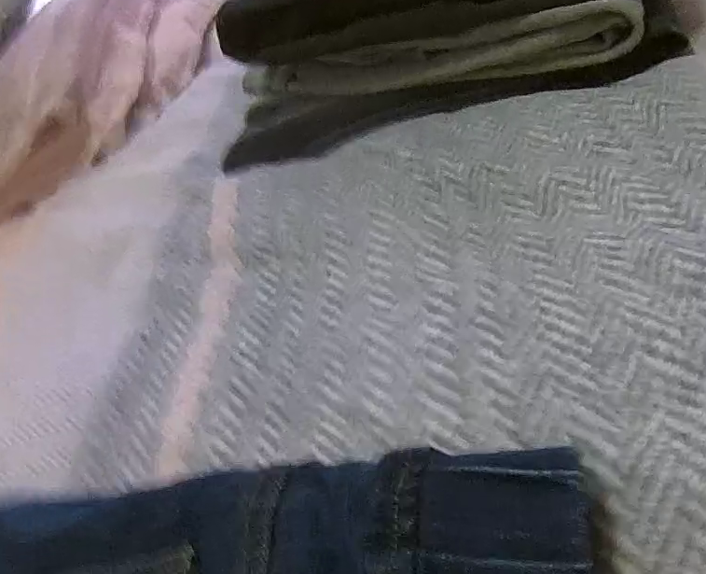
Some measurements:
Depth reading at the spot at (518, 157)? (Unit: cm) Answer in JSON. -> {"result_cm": 38.4}
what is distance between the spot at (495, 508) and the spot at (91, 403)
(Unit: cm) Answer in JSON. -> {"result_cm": 29.2}
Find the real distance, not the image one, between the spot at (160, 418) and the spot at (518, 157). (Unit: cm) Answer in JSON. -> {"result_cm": 23.6}
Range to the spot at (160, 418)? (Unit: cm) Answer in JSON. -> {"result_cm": 34.8}
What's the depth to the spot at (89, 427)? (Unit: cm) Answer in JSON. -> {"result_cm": 37.7}
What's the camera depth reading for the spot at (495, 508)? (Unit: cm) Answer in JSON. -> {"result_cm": 17.4}
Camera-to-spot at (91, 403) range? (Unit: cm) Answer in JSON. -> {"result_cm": 39.3}
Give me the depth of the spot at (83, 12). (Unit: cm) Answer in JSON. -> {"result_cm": 79.8}
